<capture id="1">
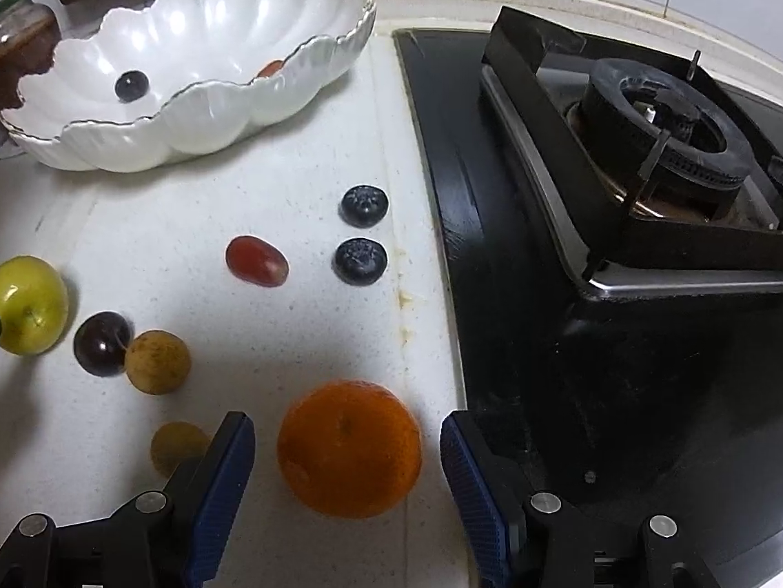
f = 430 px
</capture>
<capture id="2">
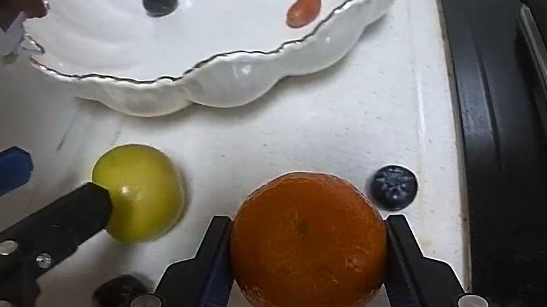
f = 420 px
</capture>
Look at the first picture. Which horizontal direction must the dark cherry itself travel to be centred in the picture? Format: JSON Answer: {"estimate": "right"}
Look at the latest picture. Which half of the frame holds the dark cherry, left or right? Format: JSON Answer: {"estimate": "right"}
